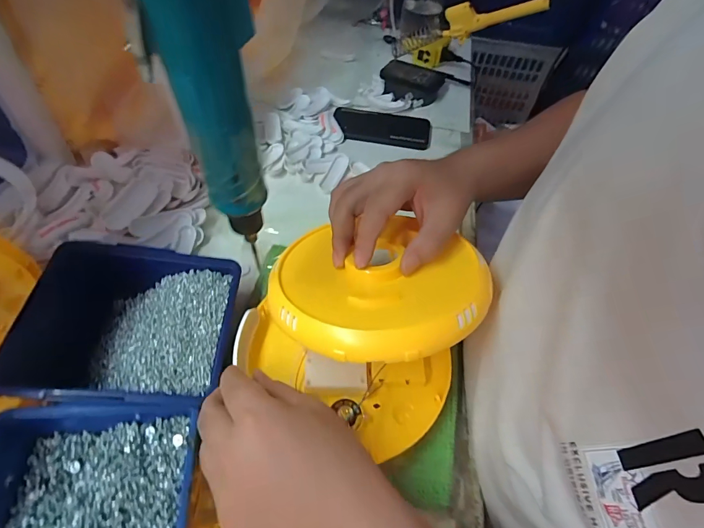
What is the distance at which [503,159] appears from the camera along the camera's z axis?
0.350 m

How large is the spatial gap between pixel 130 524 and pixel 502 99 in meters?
1.817

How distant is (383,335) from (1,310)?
1.141 feet

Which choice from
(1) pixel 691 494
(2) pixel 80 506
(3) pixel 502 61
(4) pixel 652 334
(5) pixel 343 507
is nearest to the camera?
(1) pixel 691 494

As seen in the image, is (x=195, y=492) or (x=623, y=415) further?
(x=195, y=492)

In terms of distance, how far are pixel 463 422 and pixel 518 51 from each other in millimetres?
1567

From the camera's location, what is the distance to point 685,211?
17.8 cm

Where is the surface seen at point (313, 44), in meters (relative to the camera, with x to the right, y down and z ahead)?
(-0.078, -0.442, 0.756)

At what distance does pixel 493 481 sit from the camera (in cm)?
30.8

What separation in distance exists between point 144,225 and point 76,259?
3.48 inches

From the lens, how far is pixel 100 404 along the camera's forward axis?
287 mm

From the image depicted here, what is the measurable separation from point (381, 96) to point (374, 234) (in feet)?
1.517

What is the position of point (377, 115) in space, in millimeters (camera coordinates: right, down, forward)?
(43, -249, 629)

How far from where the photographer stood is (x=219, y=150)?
0.186 m

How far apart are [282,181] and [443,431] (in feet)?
1.216

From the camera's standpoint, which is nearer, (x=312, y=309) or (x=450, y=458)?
(x=312, y=309)

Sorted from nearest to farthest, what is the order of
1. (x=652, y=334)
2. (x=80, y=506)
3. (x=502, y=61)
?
1. (x=652, y=334)
2. (x=80, y=506)
3. (x=502, y=61)

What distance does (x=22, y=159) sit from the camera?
0.478 metres

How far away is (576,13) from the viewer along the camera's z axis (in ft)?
4.407

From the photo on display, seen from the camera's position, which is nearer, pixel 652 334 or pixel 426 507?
pixel 652 334

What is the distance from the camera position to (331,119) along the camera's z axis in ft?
2.007

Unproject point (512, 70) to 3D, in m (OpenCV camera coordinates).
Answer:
(0.654, -0.788, 1.529)

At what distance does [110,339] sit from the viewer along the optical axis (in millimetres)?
372
